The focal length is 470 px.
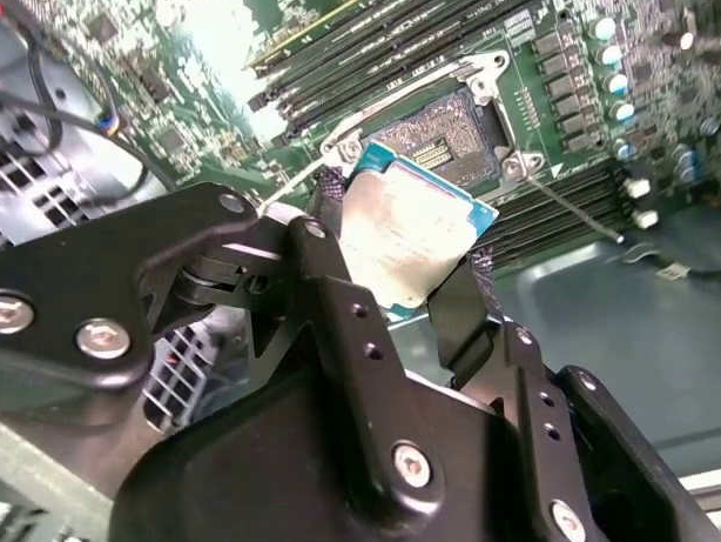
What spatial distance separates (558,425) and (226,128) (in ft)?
0.721

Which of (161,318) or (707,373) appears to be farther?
(707,373)

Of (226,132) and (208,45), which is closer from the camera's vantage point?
(208,45)

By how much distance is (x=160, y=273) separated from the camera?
0.082m

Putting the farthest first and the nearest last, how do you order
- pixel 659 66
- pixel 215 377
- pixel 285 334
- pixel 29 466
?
pixel 215 377 → pixel 659 66 → pixel 285 334 → pixel 29 466

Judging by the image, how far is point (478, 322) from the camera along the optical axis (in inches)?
5.07

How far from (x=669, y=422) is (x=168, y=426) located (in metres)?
0.261

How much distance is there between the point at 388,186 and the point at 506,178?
133 millimetres

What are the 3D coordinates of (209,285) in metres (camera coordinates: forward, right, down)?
(0.101, -0.033, 0.003)

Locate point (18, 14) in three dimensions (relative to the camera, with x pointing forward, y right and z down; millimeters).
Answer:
(217, -160, -120)

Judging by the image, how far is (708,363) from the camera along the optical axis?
188 millimetres

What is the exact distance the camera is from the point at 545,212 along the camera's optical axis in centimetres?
26.0

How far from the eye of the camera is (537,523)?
6.4 cm

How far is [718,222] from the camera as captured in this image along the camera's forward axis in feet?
0.777

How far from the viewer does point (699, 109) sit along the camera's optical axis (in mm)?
226

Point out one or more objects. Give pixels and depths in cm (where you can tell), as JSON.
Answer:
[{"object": "cpu", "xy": [410, 234], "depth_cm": 14.4}, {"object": "thin wire locking lever", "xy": [568, 207]}]

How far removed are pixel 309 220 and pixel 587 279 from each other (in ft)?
0.664

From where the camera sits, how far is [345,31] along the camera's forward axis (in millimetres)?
213
